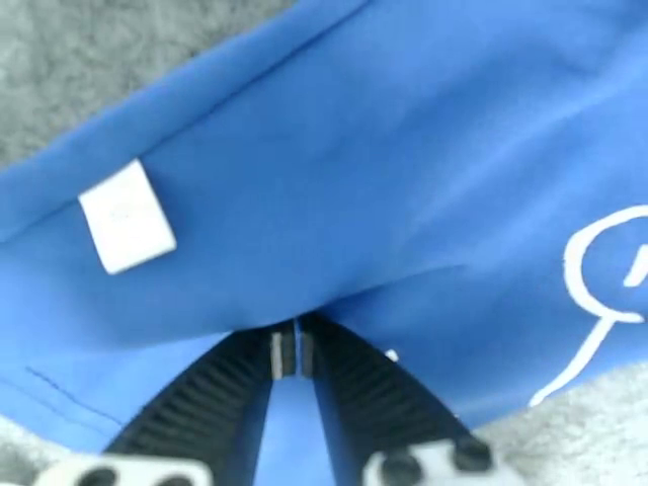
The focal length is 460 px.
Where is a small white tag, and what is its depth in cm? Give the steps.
Location: (132, 233)
Edges: (106, 180), (144, 261)
Size in the image = √((144 - 106)² + (261 - 180)²) = 89 px
Actual size ≈ 2.0 cm
Depth = focal length × actual size / size in the image = 460 × 2.0 / 89 = 10.3 cm
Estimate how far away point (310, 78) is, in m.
0.09
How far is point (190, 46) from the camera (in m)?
0.09
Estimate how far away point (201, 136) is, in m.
0.10
